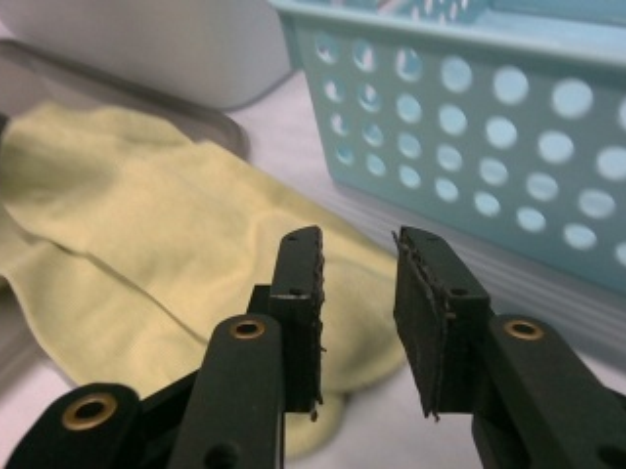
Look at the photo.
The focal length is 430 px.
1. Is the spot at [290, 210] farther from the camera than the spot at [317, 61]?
Yep.
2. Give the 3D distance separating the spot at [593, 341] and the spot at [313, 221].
10.6 centimeters.
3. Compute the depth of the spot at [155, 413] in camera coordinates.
6.1 centimeters.
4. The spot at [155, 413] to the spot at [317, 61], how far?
12.3 centimeters.
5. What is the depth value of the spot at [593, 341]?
13.0 centimeters.
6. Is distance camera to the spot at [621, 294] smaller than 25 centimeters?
Yep.
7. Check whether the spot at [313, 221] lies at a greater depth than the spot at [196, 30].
Nope.
